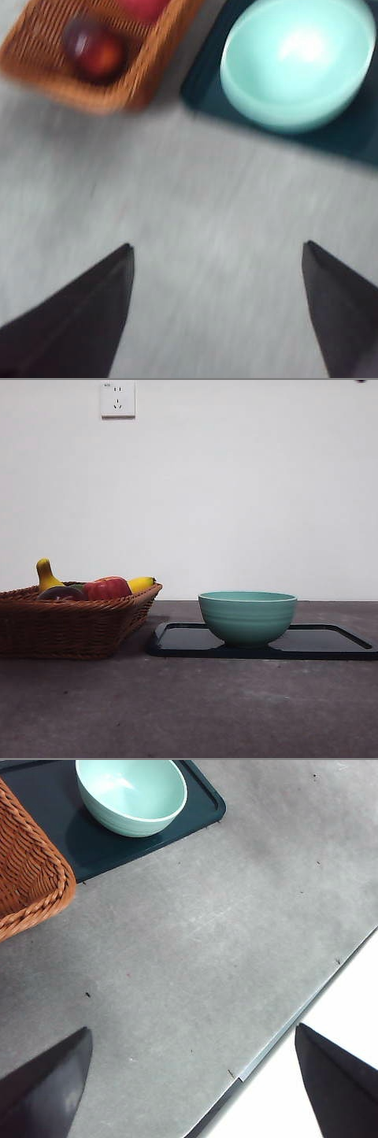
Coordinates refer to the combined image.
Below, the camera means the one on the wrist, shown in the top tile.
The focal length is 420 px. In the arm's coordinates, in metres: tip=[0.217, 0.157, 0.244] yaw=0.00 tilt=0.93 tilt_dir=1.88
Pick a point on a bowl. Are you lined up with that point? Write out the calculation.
Bowl: at (298, 53)
Spot straight below the gripper: (330, 334)
Gap right in the picture ≈ 0.004 m
Gap up in the picture ≈ 0.236 m
Picture right, in the arm's axes = (cos(yaw), sin(yaw)) = (cos(0.00), sin(0.00)) = (1.000, 0.000)
Picture up, in the arm's axes = (-sin(yaw), cos(yaw)) = (0.000, 1.000)
Move = gap right * picture right + gap up * picture up = 0.004 * (1.000, 0.000) + 0.236 * (0.000, 1.000) = (0.004, 0.236) m
Goal = tip + move = (0.217, 0.157) + (0.004, 0.236) = (0.221, 0.393) m
Length of the move = sqrt(0.004^2 + 0.236^2) = 0.236 m
Lined up (within 0.02 m)? 0.236 >= 0.02, so no
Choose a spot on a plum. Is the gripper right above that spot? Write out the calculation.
Plum: at (95, 49)
Spot straight below the gripper: (330, 334)
Gap right in the picture ≈ -0.186 m
Gap up in the picture ≈ 0.258 m
Picture right, in the arm's axes = (cos(yaw), sin(yaw)) = (cos(0.00), sin(0.00)) = (1.000, 0.000)
Picture up, in the arm's axes = (-sin(yaw), cos(yaw)) = (0.000, 1.000)
Move = gap right * picture right + gap up * picture up = -0.186 * (1.000, 0.000) + 0.258 * (0.000, 1.000) = (-0.186, 0.258) m
Goal = tip + move = (0.217, 0.157) + (-0.186, 0.258) = (0.031, 0.415) m
Length of the move = sqrt((-0.186)^2 + 0.258^2) = 0.318 m
Lined up (within 0.02 m)? 0.318 >= 0.02, so no
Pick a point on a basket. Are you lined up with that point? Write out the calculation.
Basket: at (143, 53)
Spot straight below the gripper: (330, 334)
Gap right in the picture ≈ -0.128 m
Gap up in the picture ≈ 0.232 m
Picture right, in the arm's axes = (cos(yaw), sin(yaw)) = (cos(0.00), sin(0.00)) = (1.000, 0.000)
Picture up, in the arm's axes = (-sin(yaw), cos(yaw)) = (0.000, 1.000)
Move = gap right * picture right + gap up * picture up = -0.128 * (1.000, 0.000) + 0.232 * (0.000, 1.000) = (-0.128, 0.232) m
Goal = tip + move = (0.217, 0.157) + (-0.128, 0.232) = (0.089, 0.389) m
Length of the move = sqrt((-0.128)^2 + 0.232^2) = 0.265 m
Lined up (within 0.02 m)? 0.265 >= 0.02, so no
